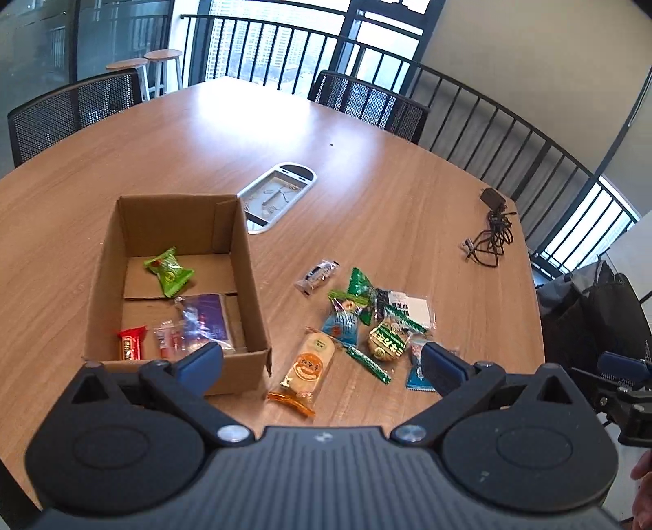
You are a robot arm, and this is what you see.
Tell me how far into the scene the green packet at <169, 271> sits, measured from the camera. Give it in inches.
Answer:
12.7 inches.
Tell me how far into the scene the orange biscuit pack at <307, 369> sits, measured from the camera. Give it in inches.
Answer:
12.0 inches.
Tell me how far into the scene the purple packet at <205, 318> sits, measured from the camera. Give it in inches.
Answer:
10.3 inches.
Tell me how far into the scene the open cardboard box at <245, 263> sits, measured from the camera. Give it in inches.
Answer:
11.9 inches.
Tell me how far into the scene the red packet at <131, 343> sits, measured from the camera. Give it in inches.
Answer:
10.2 inches.
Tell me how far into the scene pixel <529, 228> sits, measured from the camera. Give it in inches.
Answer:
62.5 inches.
